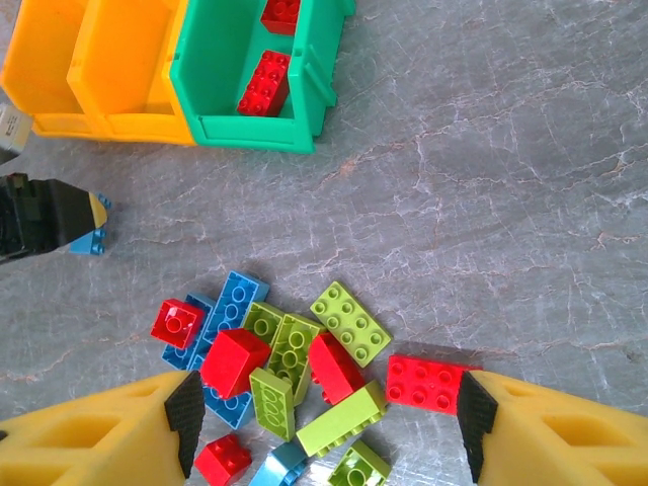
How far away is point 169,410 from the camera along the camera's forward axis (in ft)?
0.248

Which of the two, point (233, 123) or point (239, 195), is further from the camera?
point (239, 195)

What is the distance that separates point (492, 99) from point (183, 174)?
298mm

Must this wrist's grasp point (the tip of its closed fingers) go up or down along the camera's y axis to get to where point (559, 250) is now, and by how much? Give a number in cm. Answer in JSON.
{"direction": "up", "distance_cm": 2.8}

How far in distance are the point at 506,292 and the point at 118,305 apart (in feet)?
1.216

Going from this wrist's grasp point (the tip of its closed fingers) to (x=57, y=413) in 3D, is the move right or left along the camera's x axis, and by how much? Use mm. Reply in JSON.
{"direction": "left", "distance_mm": 48}

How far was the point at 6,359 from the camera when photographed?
461 millimetres

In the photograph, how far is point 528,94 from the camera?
29.6cm

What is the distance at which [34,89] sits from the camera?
44.5 cm

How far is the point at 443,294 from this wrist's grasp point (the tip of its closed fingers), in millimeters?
218

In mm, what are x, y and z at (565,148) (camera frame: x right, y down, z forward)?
(169, -65, 280)

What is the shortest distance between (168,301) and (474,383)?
0.302 meters

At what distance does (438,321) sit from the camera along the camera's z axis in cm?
29.3

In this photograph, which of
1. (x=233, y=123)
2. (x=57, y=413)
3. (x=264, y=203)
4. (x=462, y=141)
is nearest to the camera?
(x=57, y=413)

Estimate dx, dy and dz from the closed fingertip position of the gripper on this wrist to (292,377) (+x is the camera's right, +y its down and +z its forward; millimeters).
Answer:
(-28, 71, 212)

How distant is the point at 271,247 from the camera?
35.5cm

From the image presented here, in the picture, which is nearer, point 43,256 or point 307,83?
point 307,83

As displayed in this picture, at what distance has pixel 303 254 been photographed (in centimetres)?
34.2

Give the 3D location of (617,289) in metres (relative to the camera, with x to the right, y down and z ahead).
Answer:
(0.188, 0.032, 0.255)

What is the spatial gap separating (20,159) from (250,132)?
0.385m

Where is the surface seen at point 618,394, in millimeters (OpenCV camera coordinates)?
(182, 97, 246)

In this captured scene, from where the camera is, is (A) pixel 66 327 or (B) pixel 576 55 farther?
(A) pixel 66 327

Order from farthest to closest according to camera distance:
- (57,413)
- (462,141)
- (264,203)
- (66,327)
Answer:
1. (66,327)
2. (264,203)
3. (462,141)
4. (57,413)

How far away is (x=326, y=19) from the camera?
0.320m

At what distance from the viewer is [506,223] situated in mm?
286

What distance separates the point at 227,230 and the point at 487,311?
23.7cm
